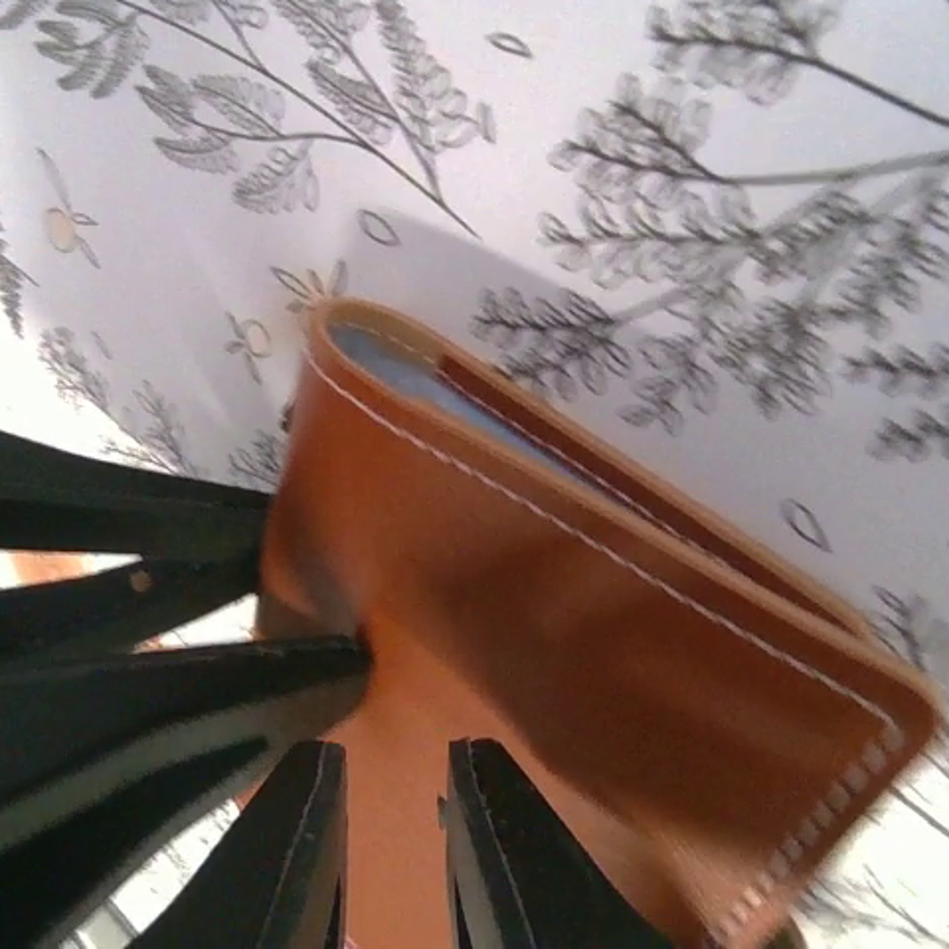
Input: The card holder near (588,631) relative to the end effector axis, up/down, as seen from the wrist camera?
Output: Up: 20 mm
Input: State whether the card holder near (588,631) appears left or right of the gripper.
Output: Right
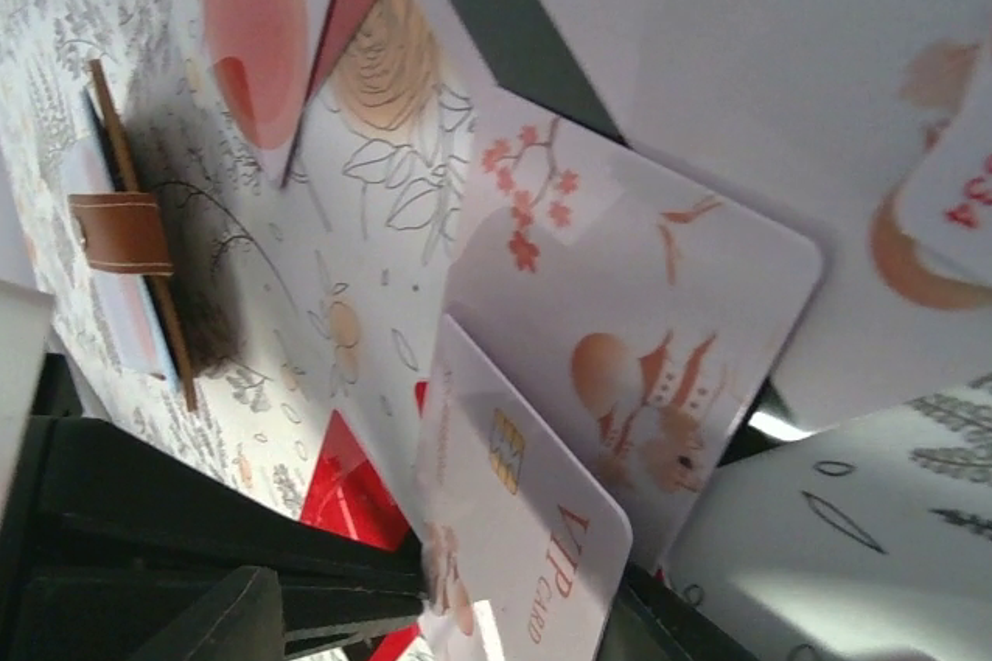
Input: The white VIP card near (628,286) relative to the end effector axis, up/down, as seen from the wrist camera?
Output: Up: 44 mm
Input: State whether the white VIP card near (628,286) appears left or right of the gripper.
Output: Right
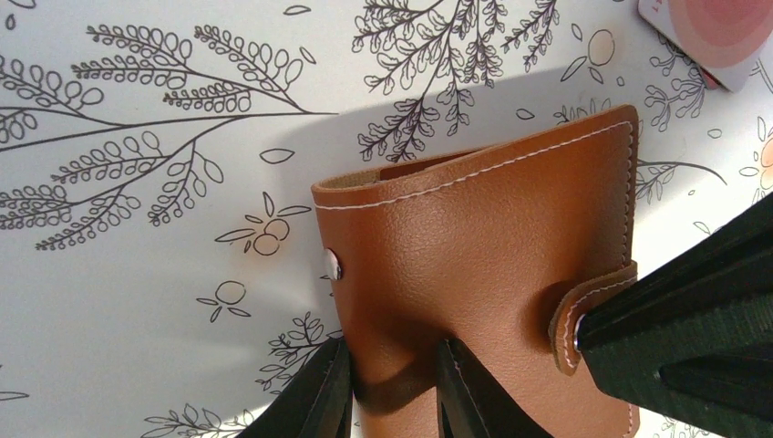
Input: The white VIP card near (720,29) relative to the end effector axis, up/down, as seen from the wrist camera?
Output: Up: 73 mm
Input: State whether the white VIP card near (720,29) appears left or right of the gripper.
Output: Right
